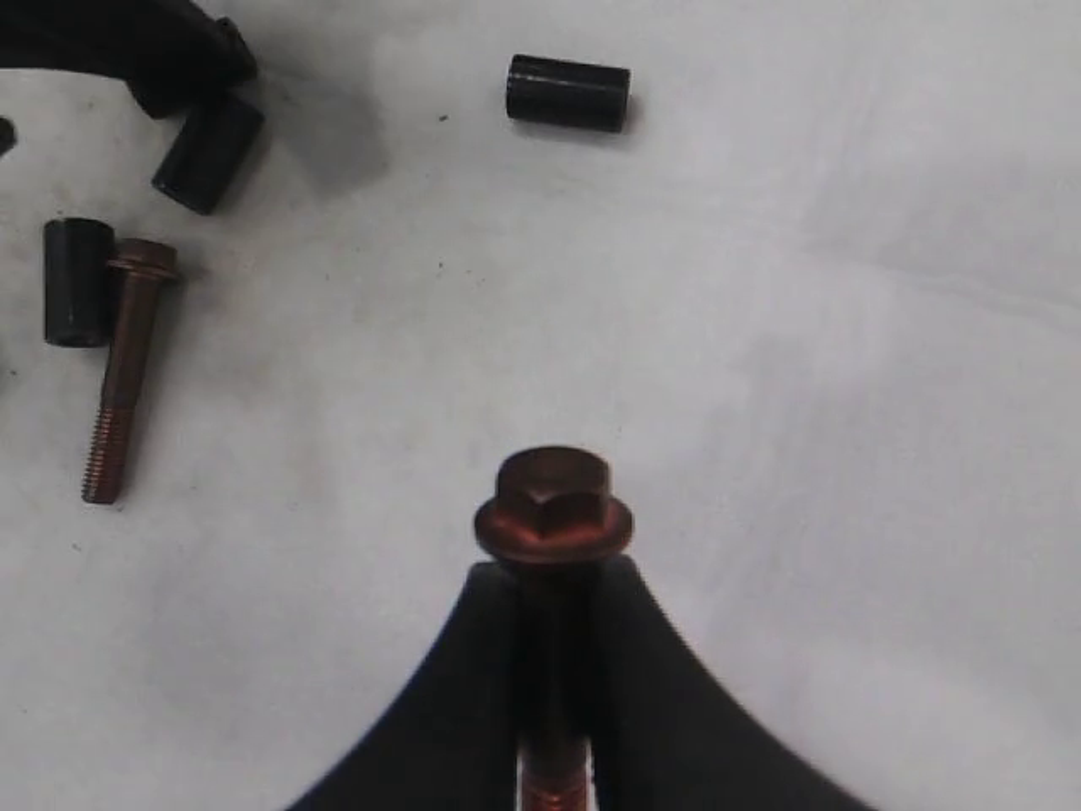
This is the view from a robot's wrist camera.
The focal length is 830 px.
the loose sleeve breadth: 0.7 inches
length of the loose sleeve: 1.3 inches
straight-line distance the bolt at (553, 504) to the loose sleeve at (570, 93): 6.4 inches
